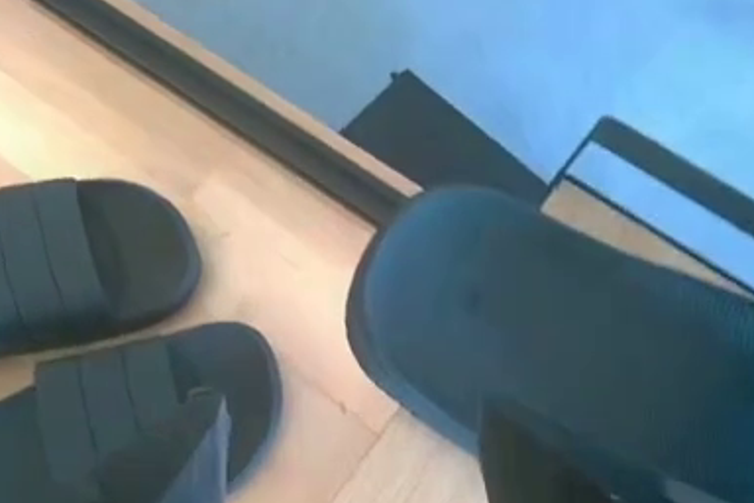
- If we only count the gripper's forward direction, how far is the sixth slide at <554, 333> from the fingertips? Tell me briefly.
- The approach-axis offset between the TCP and the sixth slide at <554, 333> is 0.083 metres.
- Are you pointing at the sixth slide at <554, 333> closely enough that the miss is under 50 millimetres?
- No.
